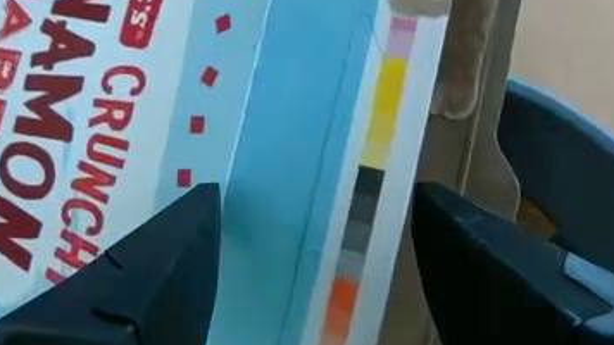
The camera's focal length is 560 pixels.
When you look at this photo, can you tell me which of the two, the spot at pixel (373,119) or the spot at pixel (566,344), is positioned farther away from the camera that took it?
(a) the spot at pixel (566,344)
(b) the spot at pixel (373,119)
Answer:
(b) the spot at pixel (373,119)
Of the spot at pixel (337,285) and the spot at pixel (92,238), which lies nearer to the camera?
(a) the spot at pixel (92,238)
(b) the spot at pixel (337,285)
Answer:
(b) the spot at pixel (337,285)
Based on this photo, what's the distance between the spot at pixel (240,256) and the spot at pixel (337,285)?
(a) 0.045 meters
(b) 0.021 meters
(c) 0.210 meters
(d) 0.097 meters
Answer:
(b) 0.021 meters
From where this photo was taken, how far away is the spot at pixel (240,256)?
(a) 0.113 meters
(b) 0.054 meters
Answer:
(a) 0.113 meters
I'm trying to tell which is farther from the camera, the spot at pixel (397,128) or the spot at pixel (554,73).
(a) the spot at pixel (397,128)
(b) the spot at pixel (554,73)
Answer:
(b) the spot at pixel (554,73)
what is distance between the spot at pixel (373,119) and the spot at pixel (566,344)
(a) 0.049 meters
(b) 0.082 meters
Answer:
(a) 0.049 meters
